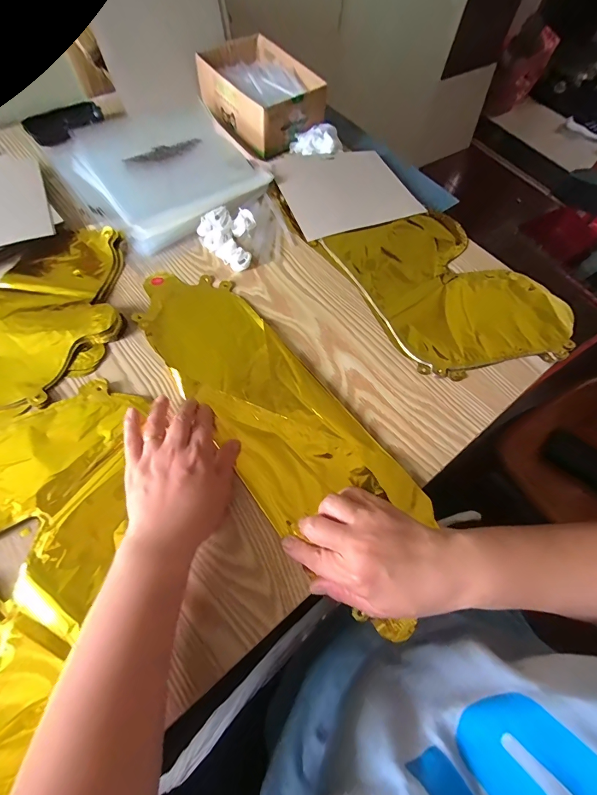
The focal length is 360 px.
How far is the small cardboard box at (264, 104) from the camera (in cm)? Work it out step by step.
Edges: (195, 54), (289, 147)
True size ≈ 21.2 cm
Size in pixels = √((289 - 195)² + (147 - 54)²) = 132 px
Distance from the camera = focal length · true size / size in pixels = 360 · 21.2 / 132 = 57.8 cm
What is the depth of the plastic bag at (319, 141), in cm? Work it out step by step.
Edges: (289, 145), (342, 145)
True size ≈ 8.4 cm
Size in pixels = 342 - 289 = 53 px
Distance from the camera = focal length · true size / size in pixels = 360 · 8.4 / 53 = 57.1 cm
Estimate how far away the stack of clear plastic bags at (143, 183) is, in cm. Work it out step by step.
Edges: (46, 151), (270, 182)
True size ≈ 32.9 cm
Size in pixels = √((270 - 46)² + (182 - 151)²) = 226 px
Distance from the camera = focal length · true size / size in pixels = 360 · 32.9 / 226 = 52.4 cm
